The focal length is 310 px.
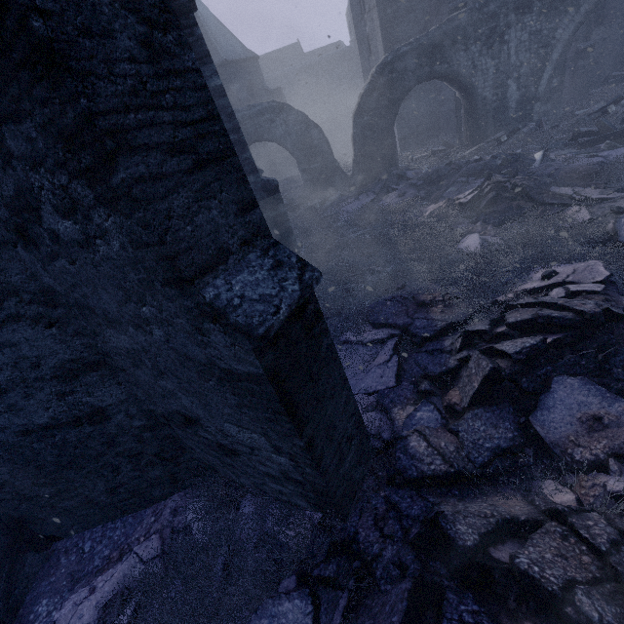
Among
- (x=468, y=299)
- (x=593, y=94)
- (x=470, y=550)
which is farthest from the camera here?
(x=593, y=94)

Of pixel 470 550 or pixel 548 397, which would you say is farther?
pixel 548 397

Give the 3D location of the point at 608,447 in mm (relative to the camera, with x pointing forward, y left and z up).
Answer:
(2074, -1974, -898)

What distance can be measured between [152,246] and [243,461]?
184 cm

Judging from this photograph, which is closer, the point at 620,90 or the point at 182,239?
the point at 182,239

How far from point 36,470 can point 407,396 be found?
355cm

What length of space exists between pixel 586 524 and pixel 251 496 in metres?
2.29

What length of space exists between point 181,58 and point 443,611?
2844 mm

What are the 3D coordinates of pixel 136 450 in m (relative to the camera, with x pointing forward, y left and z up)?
(2.99, 1.69, -1.33)

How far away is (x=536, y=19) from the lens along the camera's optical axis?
32.9 ft

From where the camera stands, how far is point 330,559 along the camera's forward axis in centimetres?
202

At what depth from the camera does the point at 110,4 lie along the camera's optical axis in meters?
1.14

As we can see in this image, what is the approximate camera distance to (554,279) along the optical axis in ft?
12.4

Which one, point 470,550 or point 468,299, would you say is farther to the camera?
point 468,299

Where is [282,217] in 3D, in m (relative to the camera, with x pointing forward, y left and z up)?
(6.38, 0.61, 1.92)

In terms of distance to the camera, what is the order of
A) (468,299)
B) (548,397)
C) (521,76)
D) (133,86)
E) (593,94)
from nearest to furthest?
1. (133,86)
2. (548,397)
3. (468,299)
4. (521,76)
5. (593,94)

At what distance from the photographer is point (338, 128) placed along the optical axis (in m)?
34.1

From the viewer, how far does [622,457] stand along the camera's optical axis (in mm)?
2086

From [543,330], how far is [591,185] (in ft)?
15.5

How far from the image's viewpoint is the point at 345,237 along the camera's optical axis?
8.13 m

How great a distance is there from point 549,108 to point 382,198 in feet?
25.1

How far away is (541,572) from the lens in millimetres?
1539

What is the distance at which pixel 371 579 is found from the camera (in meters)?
1.99
